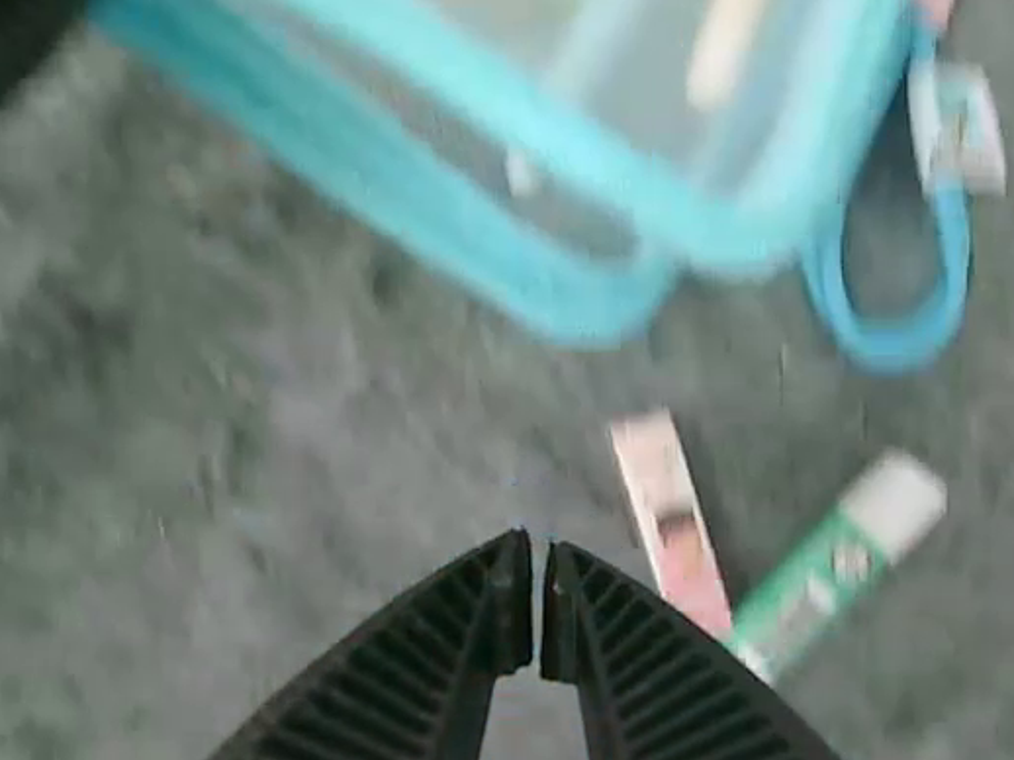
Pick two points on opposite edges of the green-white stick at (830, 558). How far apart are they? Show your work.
Real size ≈ 2.0 cm
Edge pixels: (807, 535), (864, 592)
Apparent size = sqrt((864 - 807)^2 + (592 - 535)^2) = 81 px
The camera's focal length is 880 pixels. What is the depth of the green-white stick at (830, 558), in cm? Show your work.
Distance = focal length * real size / apparent size = 880 * 2.0 / 81 = 21.7 cm
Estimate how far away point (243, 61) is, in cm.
14.9
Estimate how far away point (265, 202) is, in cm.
21.1
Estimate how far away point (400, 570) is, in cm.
22.4
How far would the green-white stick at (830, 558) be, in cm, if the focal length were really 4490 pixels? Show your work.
Distance = focal length * real size / apparent size = 4490 * 2.0 / 81 = 110.9 cm
